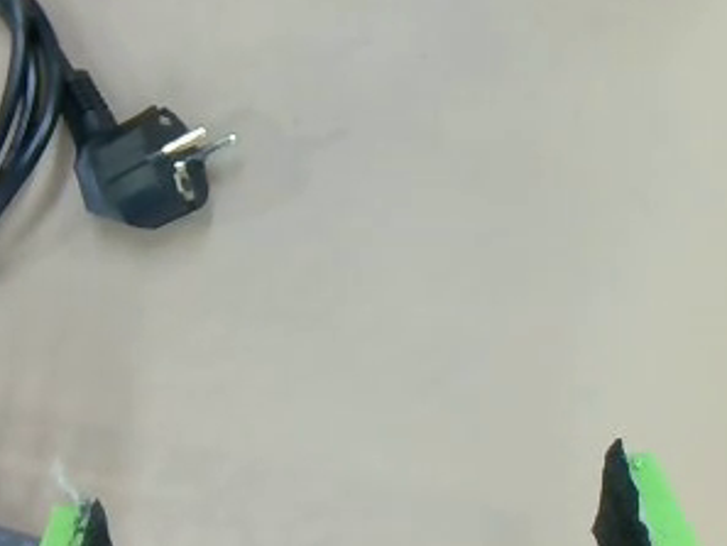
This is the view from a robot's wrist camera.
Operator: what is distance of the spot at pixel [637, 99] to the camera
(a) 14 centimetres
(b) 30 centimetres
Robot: (b) 30 centimetres
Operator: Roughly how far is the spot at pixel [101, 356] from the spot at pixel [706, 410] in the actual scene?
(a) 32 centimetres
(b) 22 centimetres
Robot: (b) 22 centimetres
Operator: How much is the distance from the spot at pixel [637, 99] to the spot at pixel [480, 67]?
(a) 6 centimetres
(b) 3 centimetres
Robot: (a) 6 centimetres
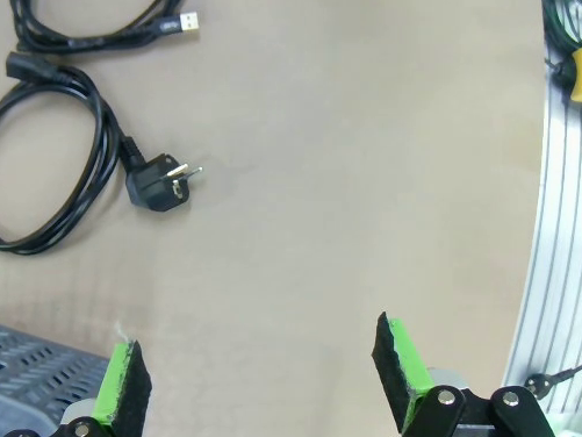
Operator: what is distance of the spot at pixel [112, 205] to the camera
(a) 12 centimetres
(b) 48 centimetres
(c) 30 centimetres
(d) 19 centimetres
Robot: (c) 30 centimetres
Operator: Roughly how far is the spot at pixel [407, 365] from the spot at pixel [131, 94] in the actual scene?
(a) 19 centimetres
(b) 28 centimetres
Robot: (b) 28 centimetres
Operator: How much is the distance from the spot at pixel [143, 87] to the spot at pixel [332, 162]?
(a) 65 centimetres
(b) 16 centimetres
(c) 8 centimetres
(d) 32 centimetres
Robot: (b) 16 centimetres
